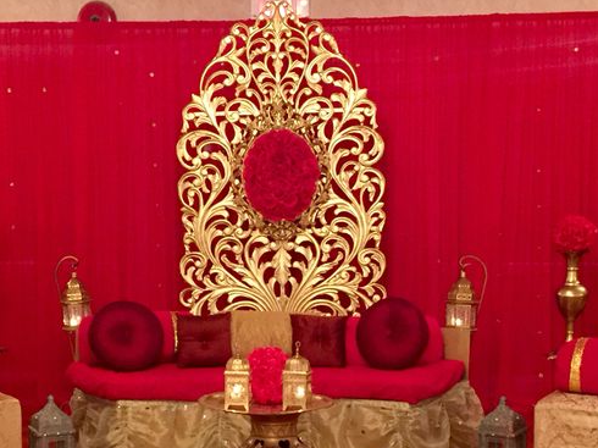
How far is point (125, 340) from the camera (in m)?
5.105
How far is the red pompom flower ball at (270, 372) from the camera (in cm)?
404.3
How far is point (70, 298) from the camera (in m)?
5.609
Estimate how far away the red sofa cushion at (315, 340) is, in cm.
527.7
